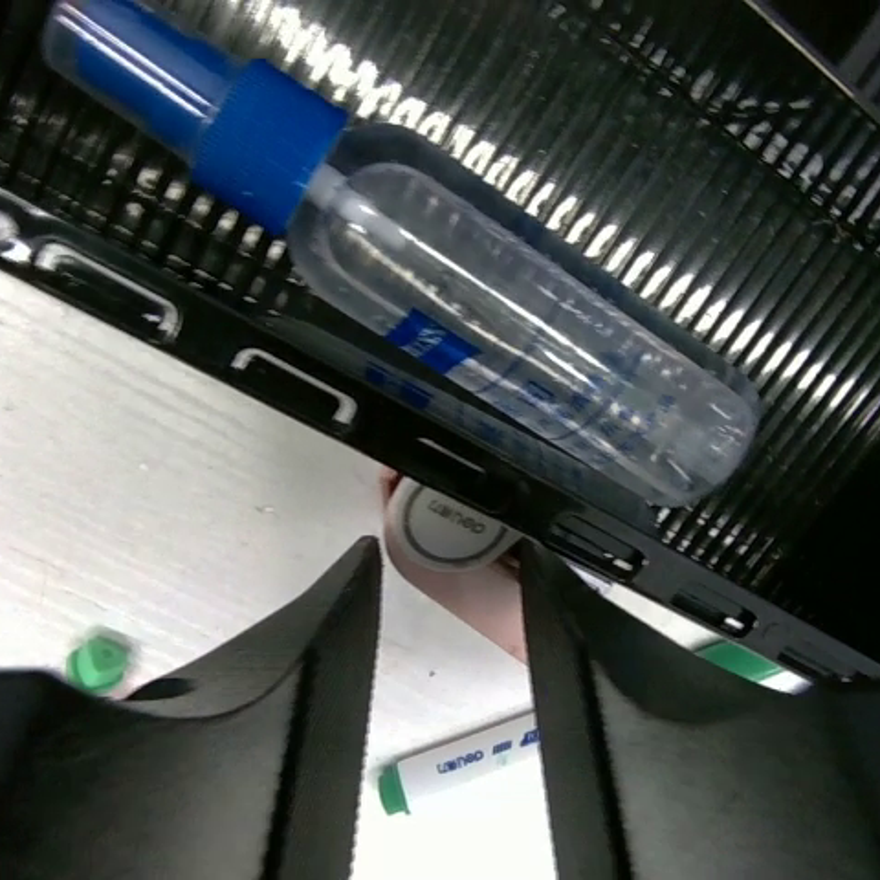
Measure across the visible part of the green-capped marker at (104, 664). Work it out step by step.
Real size: about 1.2 cm
Edges: (76, 650), (123, 674)
Size in the image = sqrt((123 - 76)^2 + (674 - 650)^2) = 53 px
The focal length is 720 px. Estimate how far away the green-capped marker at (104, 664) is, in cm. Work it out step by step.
Distance from the camera = focal length * real size / size in the image = 720 * 1.2 / 53 = 16.3 cm
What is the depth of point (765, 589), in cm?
18.2
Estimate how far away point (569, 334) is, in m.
0.124
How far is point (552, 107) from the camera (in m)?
0.133
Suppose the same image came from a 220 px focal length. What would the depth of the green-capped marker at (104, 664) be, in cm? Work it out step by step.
Distance from the camera = focal length * real size / size in the image = 220 * 1.2 / 53 = 5.0 cm
